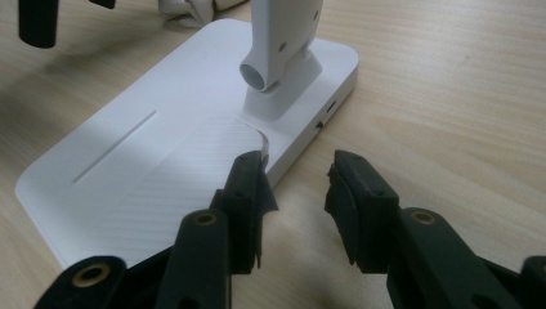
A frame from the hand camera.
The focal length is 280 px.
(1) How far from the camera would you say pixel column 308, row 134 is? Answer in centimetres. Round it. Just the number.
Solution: 14
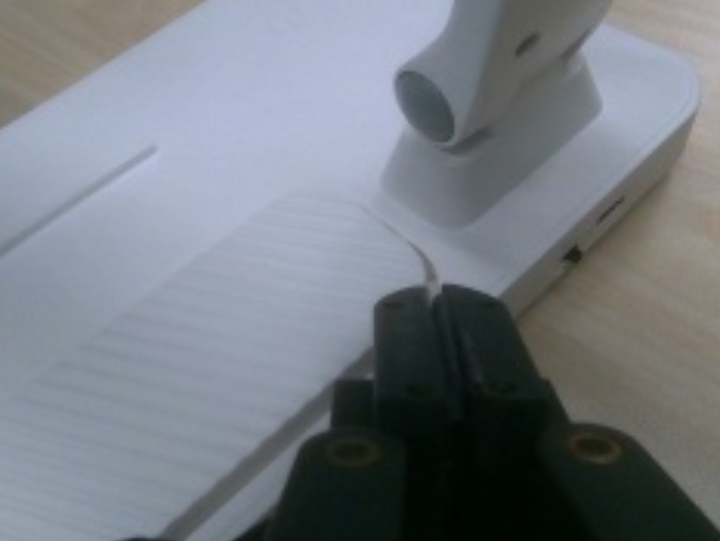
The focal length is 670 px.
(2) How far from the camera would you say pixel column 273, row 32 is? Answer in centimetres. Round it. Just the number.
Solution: 17
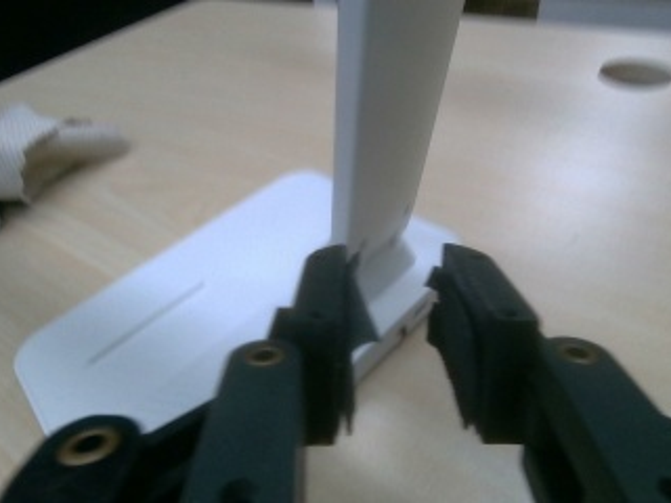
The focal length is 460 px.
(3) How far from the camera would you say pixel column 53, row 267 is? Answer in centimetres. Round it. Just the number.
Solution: 26
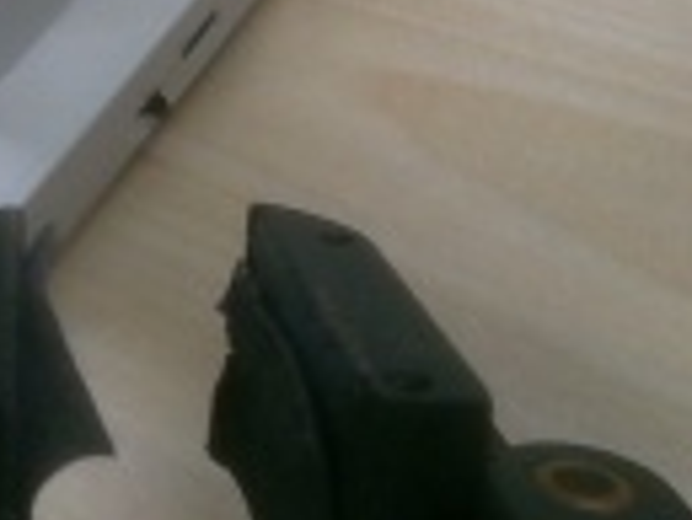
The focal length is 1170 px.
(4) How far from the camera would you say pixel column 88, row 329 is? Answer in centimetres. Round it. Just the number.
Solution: 14
